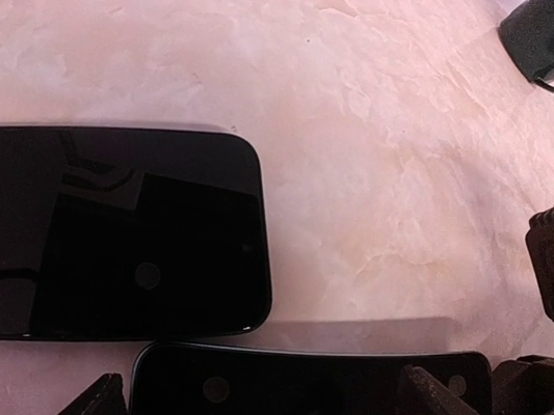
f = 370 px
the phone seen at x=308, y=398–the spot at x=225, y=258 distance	5.5 cm
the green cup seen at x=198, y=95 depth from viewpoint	can't see any green cup
